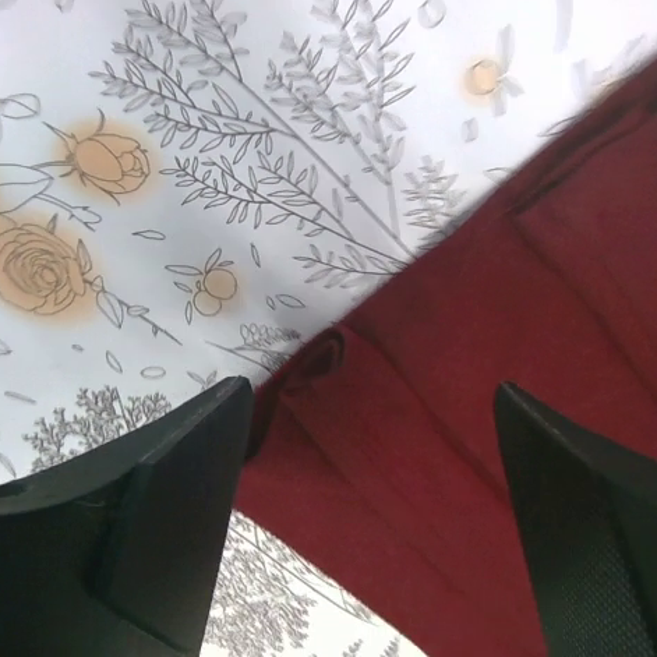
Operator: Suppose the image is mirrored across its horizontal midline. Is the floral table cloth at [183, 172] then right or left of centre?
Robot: left
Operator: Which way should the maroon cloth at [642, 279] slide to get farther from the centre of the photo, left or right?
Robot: right
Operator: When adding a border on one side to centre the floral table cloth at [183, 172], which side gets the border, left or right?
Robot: left
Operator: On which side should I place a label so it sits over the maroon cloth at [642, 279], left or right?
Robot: right
